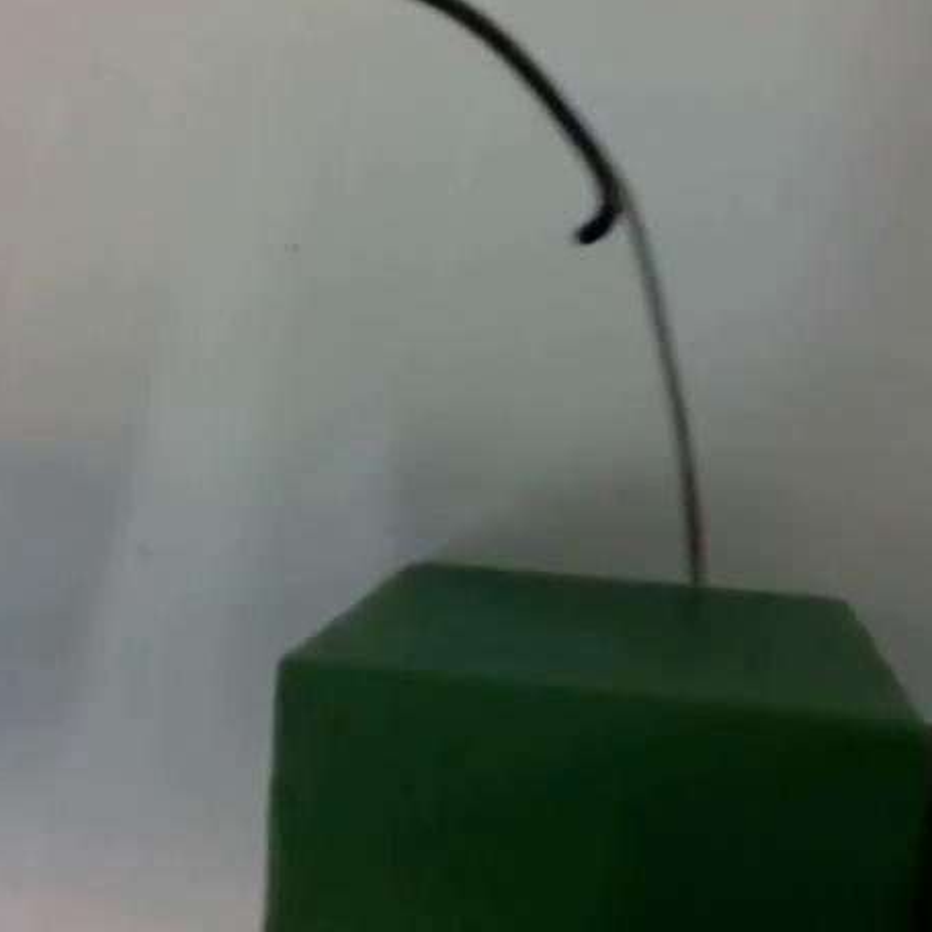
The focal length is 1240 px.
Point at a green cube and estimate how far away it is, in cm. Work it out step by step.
Location: (515, 752)
Edges: (275, 748), (924, 748)
Apparent span = 924 - 275 = 649 px
Real span: about 5.2 cm
Distance = focal length * real span / apparent span = 1240 * 5.2 / 649 = 9.9 cm
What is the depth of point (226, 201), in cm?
15.4
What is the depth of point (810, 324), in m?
0.143
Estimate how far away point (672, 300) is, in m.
0.146
